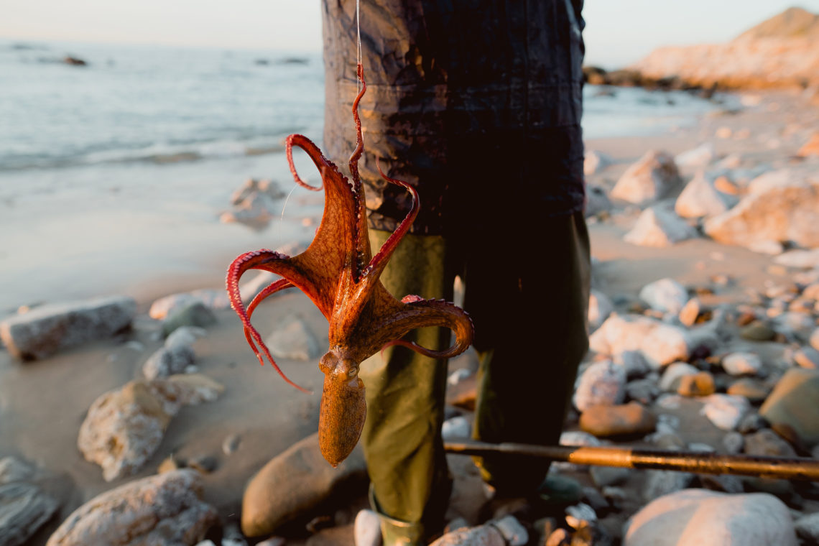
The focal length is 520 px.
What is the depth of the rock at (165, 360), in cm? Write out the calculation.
Endpoints: (141, 370), (194, 355)
Real size ≈ 35.4 cm
Apparent size = √((194 − 141)² + (370 − 355)²) = 55 px
Depth = focal length × real size / apparent size = 520 × 35.4 / 55 = 334.7 cm
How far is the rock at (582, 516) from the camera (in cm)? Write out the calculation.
Endpoints: (565, 519), (595, 511)
Real size ≈ 12.7 cm
Apparent size = √((595 − 565)² + (519 − 511)²) = 31 px
Depth = focal length × real size / apparent size = 520 × 12.7 / 31 = 213.0 cm
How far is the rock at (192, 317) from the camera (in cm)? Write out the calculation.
Endpoints: (161, 330), (216, 316)
Real size ≈ 41.0 cm
Apparent size = √((216 − 161)² + (330 − 316)²) = 57 px
Depth = focal length × real size / apparent size = 520 × 41.0 / 57 = 374.0 cm
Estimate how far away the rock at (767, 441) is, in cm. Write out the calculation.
Endpoints: (743, 448), (795, 451)
Real size ≈ 24.5 cm
Apparent size = √((795 − 743)² + (451 − 448)²) = 52 px
Depth = focal length × real size / apparent size = 520 × 24.5 / 52 = 245.0 cm
